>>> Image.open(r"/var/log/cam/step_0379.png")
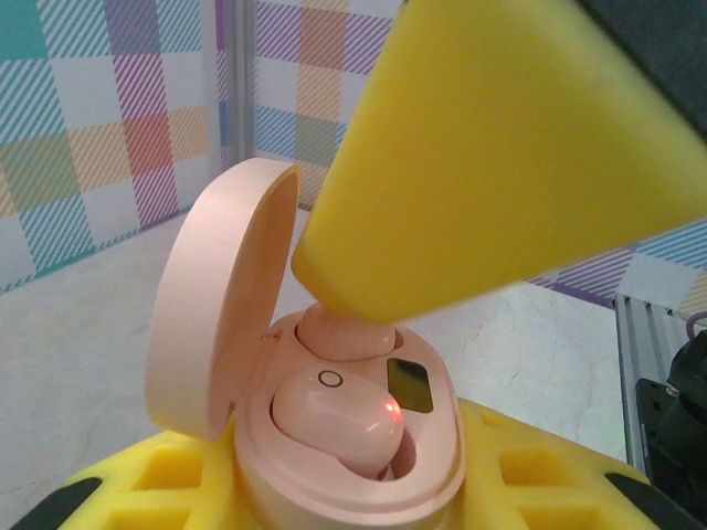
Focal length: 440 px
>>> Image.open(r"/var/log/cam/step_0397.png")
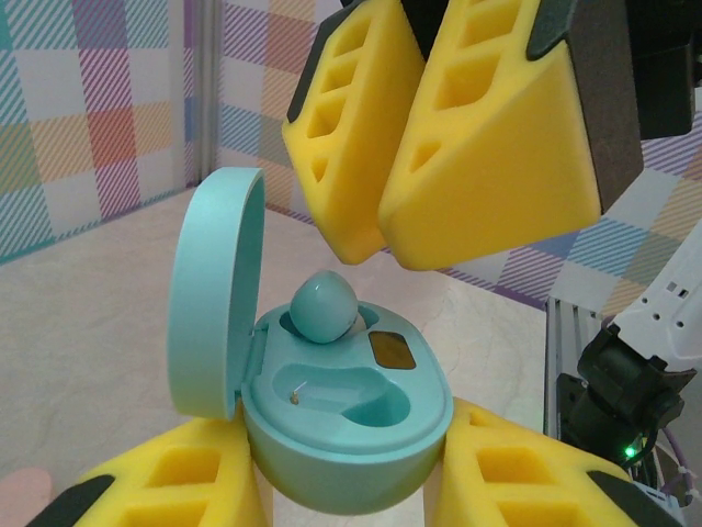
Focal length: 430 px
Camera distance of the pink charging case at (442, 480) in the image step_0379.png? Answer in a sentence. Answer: The depth is 60 mm.
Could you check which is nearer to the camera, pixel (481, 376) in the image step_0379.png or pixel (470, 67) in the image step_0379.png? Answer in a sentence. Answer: It's pixel (470, 67) in the image step_0379.png.
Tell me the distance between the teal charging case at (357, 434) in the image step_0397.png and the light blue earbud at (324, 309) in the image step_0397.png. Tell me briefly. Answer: Around 29 mm, point to point.
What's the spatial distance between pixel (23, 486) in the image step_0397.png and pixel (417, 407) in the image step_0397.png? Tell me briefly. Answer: Around 379 mm.
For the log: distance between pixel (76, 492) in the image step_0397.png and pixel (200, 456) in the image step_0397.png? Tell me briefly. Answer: About 18 mm apart.
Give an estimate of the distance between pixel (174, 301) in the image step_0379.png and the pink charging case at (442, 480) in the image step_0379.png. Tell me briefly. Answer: Somewhere around 44 mm.
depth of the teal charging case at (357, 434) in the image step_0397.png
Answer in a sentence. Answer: I'd estimate 73 mm.
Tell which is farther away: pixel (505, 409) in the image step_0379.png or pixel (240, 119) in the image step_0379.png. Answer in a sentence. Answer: Pixel (240, 119) in the image step_0379.png lies farther out.
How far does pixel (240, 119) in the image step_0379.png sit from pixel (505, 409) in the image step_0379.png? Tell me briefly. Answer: Just about 698 mm.
